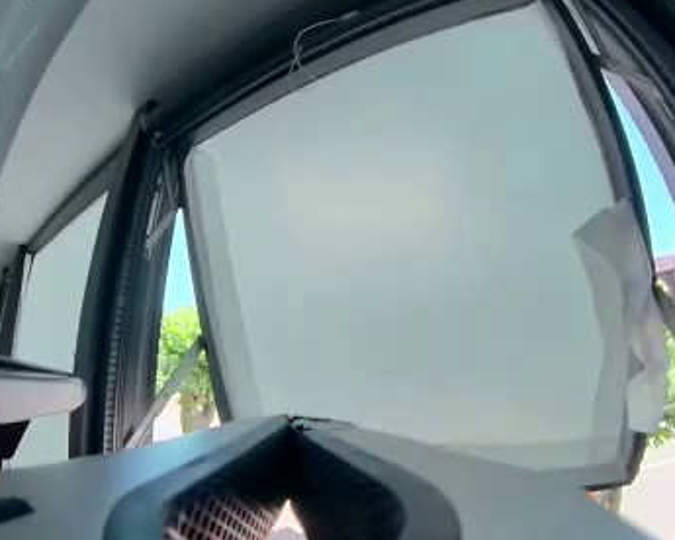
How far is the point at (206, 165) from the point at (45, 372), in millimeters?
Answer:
578
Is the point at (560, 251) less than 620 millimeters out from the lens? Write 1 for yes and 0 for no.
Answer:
1
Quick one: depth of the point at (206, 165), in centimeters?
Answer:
61.1
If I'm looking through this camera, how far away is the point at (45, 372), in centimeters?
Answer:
13.7
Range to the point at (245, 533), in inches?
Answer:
2.9
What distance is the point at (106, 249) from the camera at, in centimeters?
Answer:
45.5
